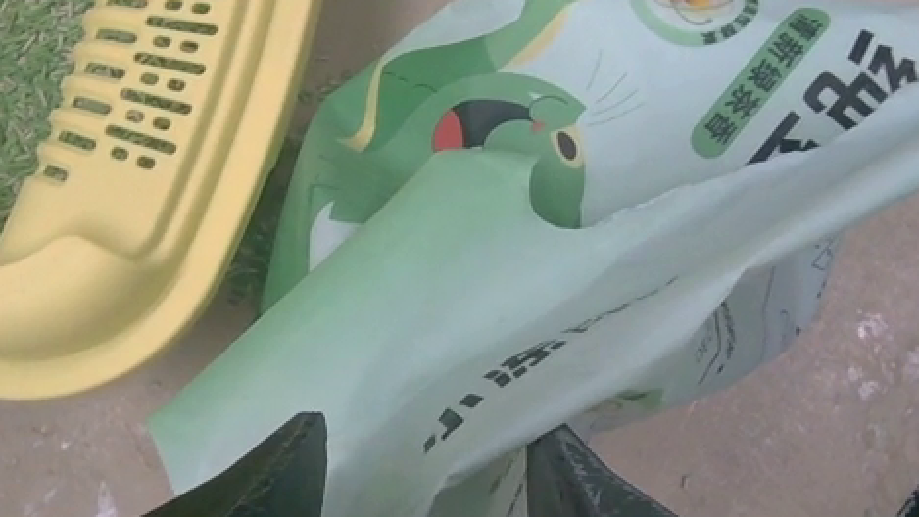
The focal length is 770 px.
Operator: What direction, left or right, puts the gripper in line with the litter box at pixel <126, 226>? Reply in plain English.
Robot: To reach the litter box at pixel <126, 226>, the hand has to go left.
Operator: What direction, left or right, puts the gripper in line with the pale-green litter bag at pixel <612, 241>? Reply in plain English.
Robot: To reach the pale-green litter bag at pixel <612, 241>, the hand has to go right.
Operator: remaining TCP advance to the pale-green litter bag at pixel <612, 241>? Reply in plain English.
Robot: The pale-green litter bag at pixel <612, 241> lies ahead of the gripper tips, along the gripper axis, by 37mm.
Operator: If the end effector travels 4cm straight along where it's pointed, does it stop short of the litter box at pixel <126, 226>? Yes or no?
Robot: Yes.
